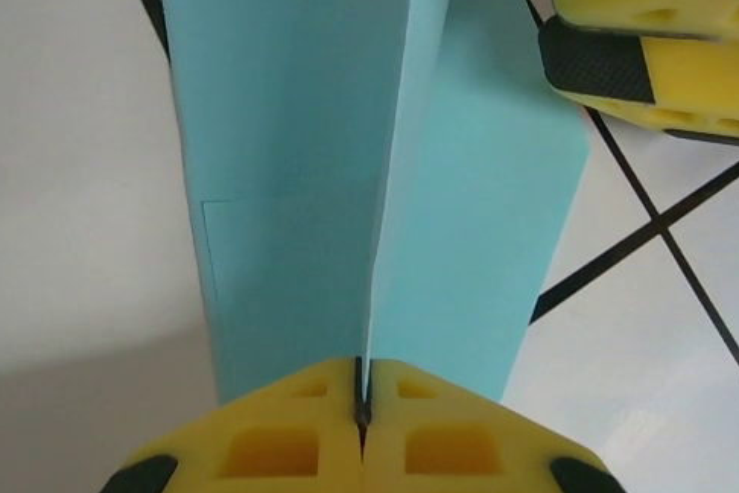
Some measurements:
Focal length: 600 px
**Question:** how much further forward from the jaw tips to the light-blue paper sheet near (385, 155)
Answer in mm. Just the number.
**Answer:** 47

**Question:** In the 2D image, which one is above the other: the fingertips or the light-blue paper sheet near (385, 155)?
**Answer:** the light-blue paper sheet near (385, 155)

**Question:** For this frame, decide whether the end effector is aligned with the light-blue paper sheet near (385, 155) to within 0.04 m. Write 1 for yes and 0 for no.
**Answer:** 1

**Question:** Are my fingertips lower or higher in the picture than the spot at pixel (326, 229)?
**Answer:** lower

